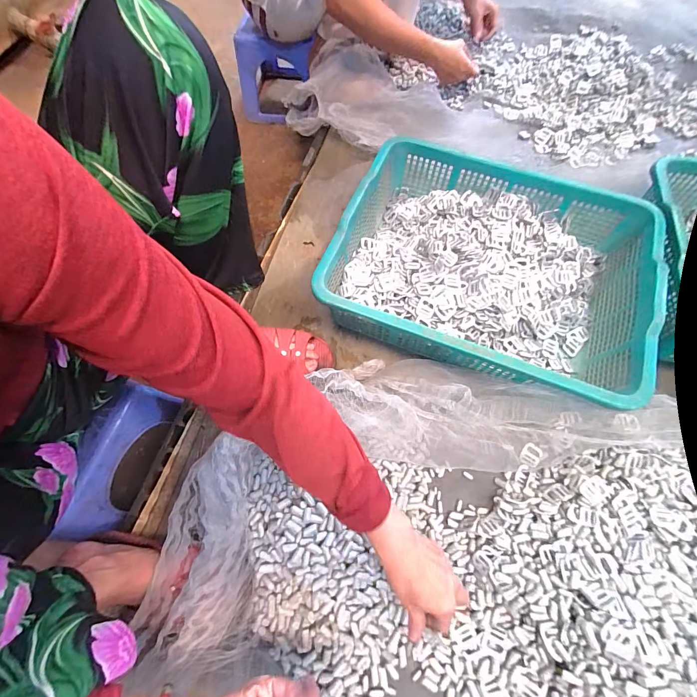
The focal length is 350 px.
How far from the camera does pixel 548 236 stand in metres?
0.625

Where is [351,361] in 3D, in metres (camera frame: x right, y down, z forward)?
(0.006, 0.022, 0.588)

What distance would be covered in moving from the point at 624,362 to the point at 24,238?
0.642m

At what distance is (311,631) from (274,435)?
27.8 cm

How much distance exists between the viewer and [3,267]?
129 mm

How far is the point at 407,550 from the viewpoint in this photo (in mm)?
354

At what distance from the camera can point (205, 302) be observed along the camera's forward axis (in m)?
0.221

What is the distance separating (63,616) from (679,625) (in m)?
0.596

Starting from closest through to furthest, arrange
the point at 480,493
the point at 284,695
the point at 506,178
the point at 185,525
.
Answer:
the point at 284,695 < the point at 185,525 < the point at 480,493 < the point at 506,178

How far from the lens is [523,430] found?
1.559 feet

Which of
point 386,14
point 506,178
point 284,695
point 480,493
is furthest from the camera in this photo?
point 386,14

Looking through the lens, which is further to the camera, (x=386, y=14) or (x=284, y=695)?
(x=386, y=14)

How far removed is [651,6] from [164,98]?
5.149ft

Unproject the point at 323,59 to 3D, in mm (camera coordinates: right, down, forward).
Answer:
(-60, -693, 832)

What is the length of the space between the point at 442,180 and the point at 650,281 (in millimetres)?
387

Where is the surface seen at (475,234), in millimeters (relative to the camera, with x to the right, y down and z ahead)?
(225, -203, 618)

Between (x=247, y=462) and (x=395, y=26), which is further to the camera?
(x=395, y=26)

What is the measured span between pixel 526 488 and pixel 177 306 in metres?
0.520

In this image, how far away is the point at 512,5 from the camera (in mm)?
1143

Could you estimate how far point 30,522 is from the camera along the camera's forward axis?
27.8 centimetres

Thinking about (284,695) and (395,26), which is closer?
(284,695)

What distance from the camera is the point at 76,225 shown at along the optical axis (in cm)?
14.0

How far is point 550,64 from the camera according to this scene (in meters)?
0.953
